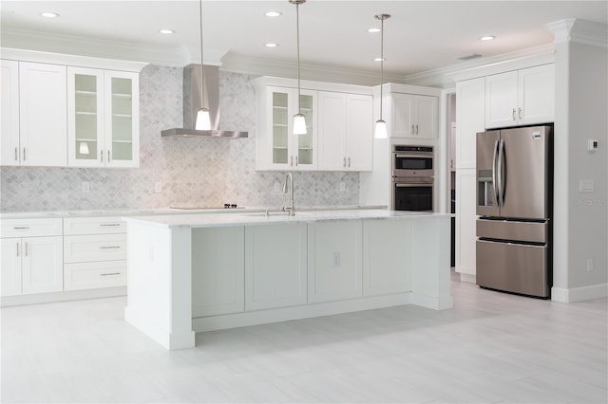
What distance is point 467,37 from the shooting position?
6.10 metres

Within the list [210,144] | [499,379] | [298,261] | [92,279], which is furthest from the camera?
[210,144]

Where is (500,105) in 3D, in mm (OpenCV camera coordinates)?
(2033, -999, 6168)

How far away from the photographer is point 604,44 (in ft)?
18.7

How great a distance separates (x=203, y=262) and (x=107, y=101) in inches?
98.3

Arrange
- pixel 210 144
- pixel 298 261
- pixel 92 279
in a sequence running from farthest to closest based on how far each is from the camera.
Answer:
pixel 210 144 > pixel 92 279 > pixel 298 261

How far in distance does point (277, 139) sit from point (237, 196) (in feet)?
2.72

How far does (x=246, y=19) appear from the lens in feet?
17.9

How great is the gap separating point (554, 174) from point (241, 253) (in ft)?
10.3

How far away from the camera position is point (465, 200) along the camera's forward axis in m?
6.68

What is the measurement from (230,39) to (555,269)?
3.96 metres

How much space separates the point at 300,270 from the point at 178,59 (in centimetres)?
314

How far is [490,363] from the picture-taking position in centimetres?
360

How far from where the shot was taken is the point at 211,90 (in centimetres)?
652

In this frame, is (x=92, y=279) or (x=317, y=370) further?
(x=92, y=279)

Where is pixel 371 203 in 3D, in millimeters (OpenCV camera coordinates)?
(885, 19, 7758)

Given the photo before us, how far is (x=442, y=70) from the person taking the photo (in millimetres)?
7699

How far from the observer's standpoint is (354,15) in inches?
210

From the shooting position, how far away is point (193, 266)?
4328 millimetres

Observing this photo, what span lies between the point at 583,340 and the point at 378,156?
3.90 m

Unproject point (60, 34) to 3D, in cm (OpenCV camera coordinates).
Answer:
(-243, -167, 594)

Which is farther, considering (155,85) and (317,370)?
(155,85)
